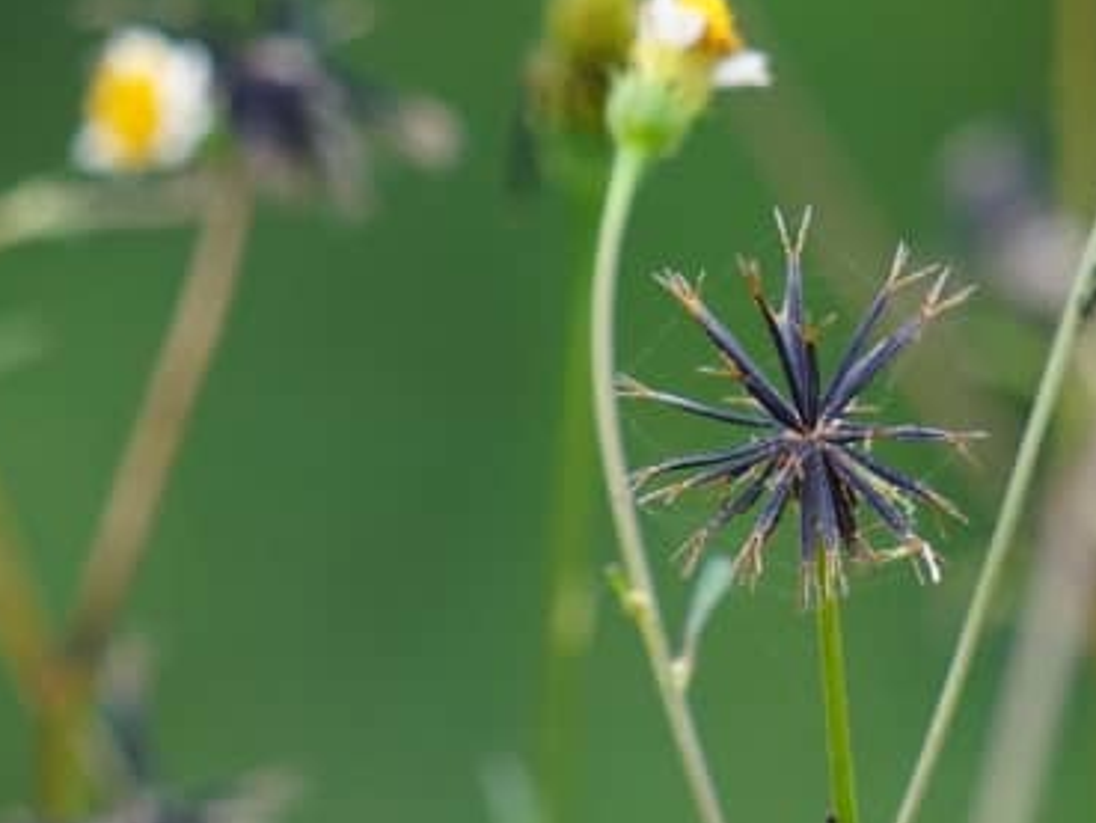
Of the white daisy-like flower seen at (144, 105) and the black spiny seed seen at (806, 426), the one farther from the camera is the white daisy-like flower.
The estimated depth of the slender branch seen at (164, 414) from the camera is 26.7 cm.
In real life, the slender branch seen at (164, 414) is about 3.4 cm long.
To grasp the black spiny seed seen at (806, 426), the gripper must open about 1.8 cm.
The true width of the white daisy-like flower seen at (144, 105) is 0.8 cm.
